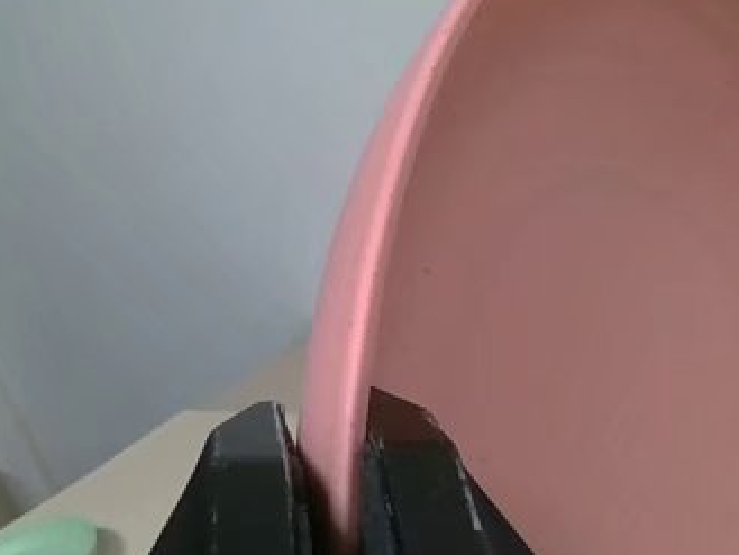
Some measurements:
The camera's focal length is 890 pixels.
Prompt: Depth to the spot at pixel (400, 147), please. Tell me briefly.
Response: Maybe 8.7 cm.

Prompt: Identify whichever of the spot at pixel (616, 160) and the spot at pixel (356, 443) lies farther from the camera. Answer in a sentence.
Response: The farther one is the spot at pixel (616, 160).

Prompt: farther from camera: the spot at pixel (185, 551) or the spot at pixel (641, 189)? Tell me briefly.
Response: The spot at pixel (641, 189).

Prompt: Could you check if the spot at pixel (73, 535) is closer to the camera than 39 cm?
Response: no

